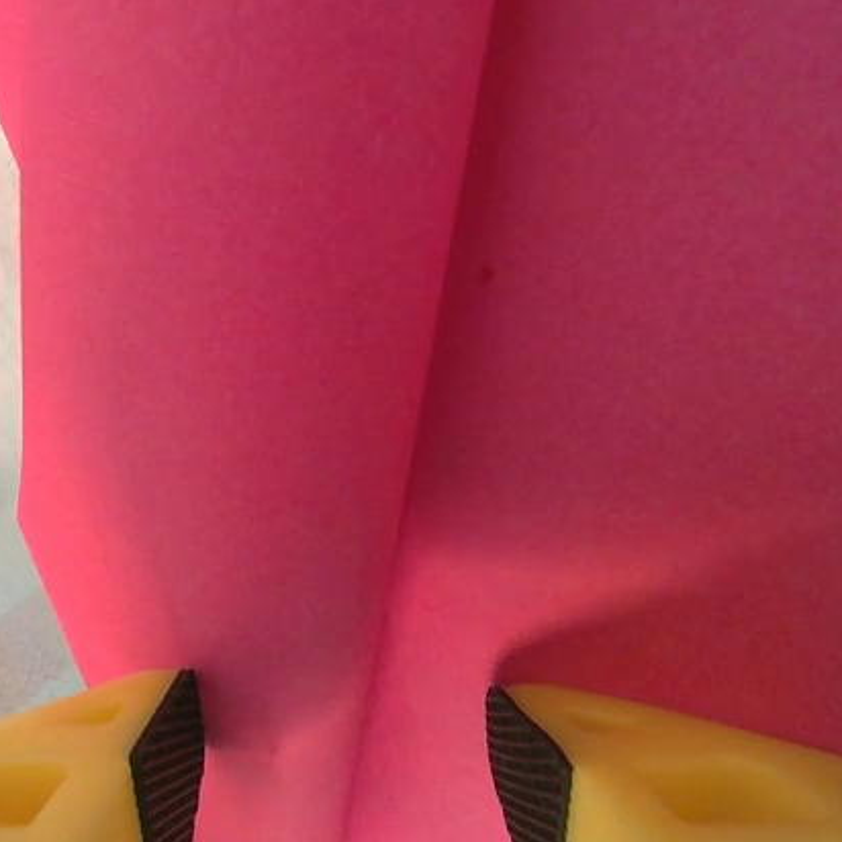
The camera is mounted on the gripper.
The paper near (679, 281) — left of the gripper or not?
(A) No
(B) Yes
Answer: A
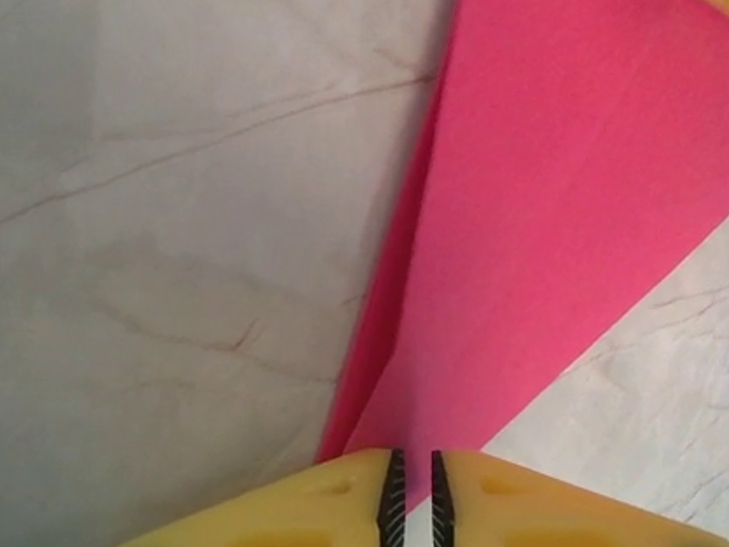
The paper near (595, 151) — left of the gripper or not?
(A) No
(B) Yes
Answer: A
